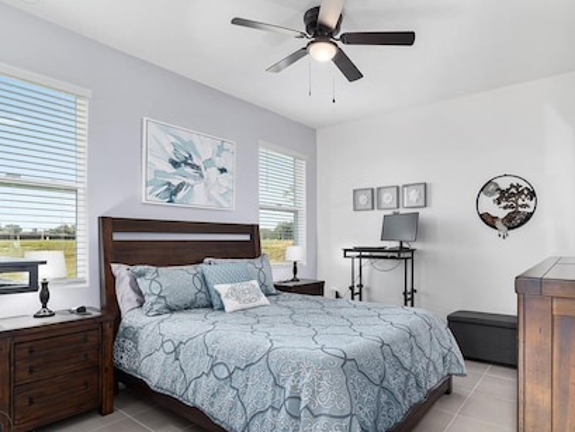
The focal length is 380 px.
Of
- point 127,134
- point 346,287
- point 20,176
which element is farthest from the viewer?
point 346,287

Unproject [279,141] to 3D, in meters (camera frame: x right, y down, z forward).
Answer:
(-0.08, -0.96, 5.09)

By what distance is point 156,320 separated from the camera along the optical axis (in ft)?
9.31

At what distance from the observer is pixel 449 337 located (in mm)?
2788

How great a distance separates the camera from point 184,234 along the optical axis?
395 cm

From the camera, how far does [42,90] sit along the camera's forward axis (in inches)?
125

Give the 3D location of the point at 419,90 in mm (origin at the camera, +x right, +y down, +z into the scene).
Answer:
(1493, -1381, 4193)

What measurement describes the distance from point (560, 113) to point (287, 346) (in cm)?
367

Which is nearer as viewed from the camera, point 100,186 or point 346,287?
point 100,186

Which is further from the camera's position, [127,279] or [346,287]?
[346,287]

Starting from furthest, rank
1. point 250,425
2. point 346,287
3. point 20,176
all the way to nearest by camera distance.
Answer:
point 346,287, point 20,176, point 250,425

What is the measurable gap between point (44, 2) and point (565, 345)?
3.62 meters

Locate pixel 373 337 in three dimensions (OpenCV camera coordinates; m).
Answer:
(0.51, 0.71, 2.12)

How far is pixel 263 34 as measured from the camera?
125 inches

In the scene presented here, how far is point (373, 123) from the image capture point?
5131mm

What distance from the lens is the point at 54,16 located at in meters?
3.12

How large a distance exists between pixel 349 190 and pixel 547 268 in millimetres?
4069

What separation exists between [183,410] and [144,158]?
2237 millimetres

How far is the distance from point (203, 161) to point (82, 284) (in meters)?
1.64

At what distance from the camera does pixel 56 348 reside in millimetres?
2625

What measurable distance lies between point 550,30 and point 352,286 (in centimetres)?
336

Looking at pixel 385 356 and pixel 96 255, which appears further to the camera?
pixel 96 255

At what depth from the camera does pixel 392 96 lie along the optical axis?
4370 mm
